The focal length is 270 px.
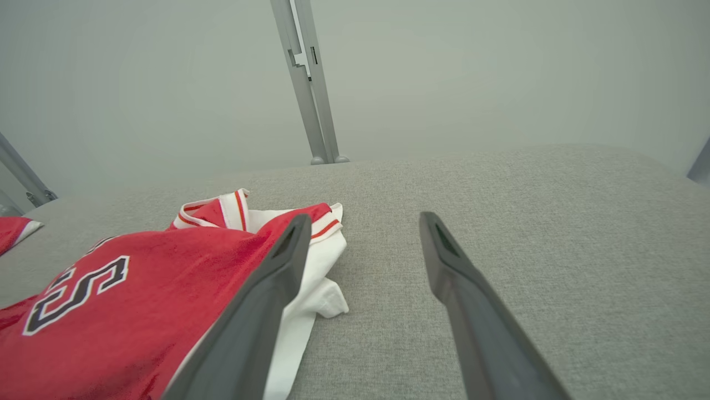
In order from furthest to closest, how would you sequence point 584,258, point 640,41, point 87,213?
1. point 640,41
2. point 87,213
3. point 584,258

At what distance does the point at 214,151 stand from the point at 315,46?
0.41 meters

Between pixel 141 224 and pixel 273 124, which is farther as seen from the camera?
pixel 273 124

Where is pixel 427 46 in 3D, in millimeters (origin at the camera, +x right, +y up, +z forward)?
(148, 312, 556)

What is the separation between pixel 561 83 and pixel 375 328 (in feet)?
2.15

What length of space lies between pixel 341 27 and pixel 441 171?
39.5cm

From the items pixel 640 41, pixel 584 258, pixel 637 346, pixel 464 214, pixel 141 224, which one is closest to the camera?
pixel 637 346

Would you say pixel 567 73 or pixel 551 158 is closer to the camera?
pixel 551 158

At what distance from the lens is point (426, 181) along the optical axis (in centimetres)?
34.2

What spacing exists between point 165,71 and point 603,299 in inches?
34.33

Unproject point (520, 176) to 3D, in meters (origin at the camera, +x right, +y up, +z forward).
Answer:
(0.196, 0.027, 0.325)

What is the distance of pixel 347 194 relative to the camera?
1.111 ft

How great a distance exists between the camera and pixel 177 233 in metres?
0.20

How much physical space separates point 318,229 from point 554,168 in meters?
0.30

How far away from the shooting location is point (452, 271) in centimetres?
7.9

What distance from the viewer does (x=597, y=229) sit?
0.785 ft

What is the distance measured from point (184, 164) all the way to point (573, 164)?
0.91m

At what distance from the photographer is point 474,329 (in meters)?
0.06

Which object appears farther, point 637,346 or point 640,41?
point 640,41

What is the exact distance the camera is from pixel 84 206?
42.8 centimetres

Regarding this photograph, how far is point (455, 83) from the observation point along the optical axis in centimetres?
59.0

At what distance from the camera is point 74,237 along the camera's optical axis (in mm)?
351

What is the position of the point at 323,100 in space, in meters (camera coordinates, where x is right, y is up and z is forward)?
(-0.075, 0.234, 0.647)
